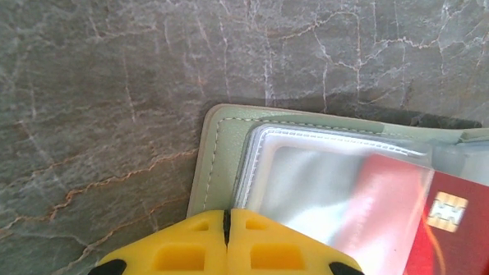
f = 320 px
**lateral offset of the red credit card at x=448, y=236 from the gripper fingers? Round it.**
7 centimetres to the right

